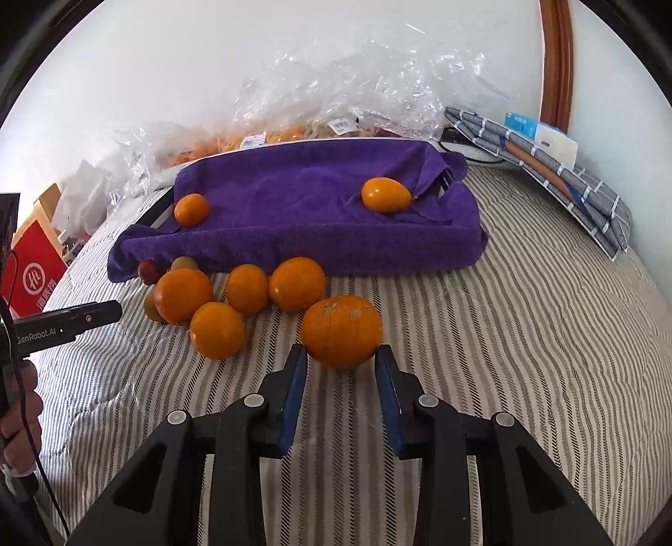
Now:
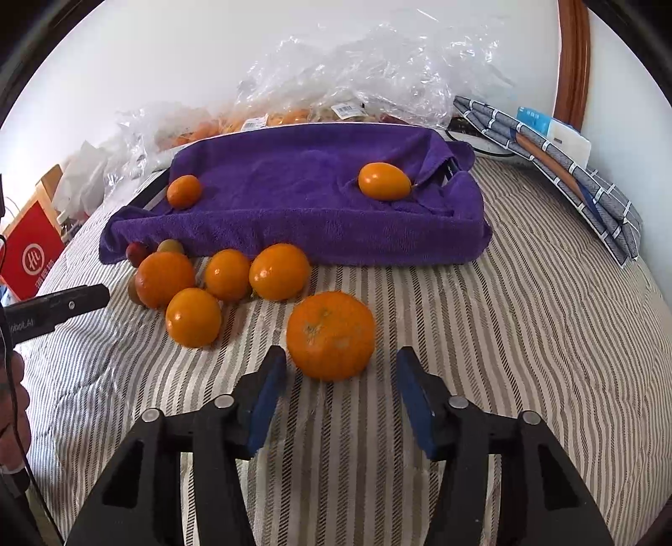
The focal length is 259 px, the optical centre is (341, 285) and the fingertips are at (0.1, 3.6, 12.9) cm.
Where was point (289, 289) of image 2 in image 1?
[306, 299]
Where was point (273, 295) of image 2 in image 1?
[292, 306]
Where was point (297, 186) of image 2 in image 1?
[302, 203]
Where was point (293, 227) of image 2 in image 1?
[308, 241]
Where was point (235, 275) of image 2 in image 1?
[255, 289]
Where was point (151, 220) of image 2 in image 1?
[164, 238]
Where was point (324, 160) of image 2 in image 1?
[325, 176]
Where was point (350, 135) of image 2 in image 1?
[348, 150]
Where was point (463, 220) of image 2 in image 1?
[460, 228]
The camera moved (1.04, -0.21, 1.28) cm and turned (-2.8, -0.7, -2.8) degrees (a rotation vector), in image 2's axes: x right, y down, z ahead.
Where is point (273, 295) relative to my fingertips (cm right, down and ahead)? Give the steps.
In image 1: (292, 306)
Lens distortion: small
With the camera's turn undone = (292, 306) rotated by (2.8, 0.7, 2.8) degrees = (295, 291)
Parallax in x = 295 - 273 = 22 px
Pixels from centre = 295 - 341 = -46 px
Depth = (focal length * move right - pixels from centre * move ahead) / parallax = (259 * 1.04 - (-46) * 1.28) / 22 = (269.36 - (-58.88)) / 22 = 328.24 / 22 = 14.9 cm
Right of the camera = (x - centre x) * depth / focal length = (273 - 341) * 14.9 / 259 = -3.9 cm
Down from the camera = (y - centre y) * depth / focal length = (295 - 285) * 14.9 / 259 = 0.6 cm
Offset = (right, down, depth) - fingertips = (-3.9, 0.6, 14.9) - (0.1, 3.6, 12.9) = (-4.0, -3.0, 2.0) cm
Would closing now pinch that exact spot? no
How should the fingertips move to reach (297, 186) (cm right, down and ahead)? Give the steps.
In image 1: (302, 203)
Lens distortion: too large to triangulate
Depth ~ 23.2 cm
Right of the camera ~ -4.2 cm
Down from the camera ~ -9.5 cm
Offset = (right, down, depth) - fingertips = (-4.2, -9.5, 23.2) - (0.1, 3.6, 12.9) = (-4.3, -13.1, 10.3) cm
Would closing now pinch that exact spot? no
